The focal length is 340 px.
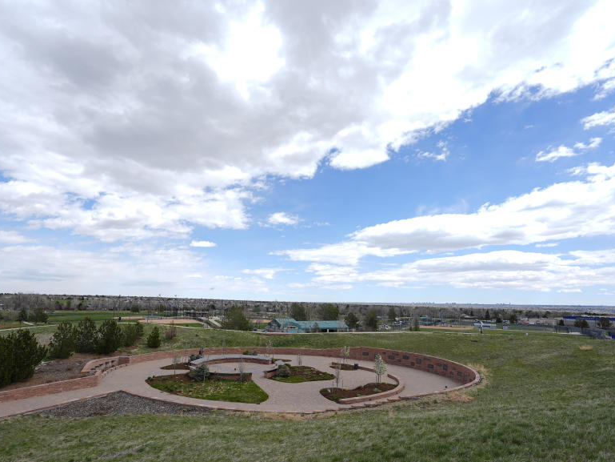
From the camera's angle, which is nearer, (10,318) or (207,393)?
(207,393)

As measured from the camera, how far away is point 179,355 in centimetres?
3261

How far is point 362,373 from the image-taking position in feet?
91.9

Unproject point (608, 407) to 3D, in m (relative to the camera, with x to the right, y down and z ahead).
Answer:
(9.73, 5.75, 11.41)

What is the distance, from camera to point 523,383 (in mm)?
19351

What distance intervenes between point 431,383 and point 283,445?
16.3 m

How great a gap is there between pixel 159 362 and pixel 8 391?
44.7ft

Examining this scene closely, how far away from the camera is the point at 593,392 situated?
15.4 meters

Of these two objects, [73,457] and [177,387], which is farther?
[177,387]

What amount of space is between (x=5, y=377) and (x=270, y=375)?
16402mm

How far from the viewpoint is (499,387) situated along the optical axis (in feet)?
63.5

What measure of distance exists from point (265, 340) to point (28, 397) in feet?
78.7

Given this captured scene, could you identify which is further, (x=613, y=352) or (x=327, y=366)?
(x=327, y=366)

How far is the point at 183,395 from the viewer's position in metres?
20.2

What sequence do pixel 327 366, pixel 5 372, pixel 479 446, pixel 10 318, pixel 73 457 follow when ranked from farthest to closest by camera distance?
pixel 10 318 → pixel 327 366 → pixel 5 372 → pixel 73 457 → pixel 479 446

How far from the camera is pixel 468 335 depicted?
114 feet

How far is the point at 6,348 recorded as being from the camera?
65.7 ft

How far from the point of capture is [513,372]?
2235 cm

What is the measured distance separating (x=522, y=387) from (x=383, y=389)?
7450 millimetres

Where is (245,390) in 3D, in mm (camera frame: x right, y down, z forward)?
(-3989, 10150, 21591)

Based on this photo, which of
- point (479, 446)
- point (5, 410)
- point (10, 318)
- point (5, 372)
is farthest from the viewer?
point (10, 318)

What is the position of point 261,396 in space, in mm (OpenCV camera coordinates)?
(-2734, 9857, 20190)

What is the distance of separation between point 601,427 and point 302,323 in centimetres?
6340
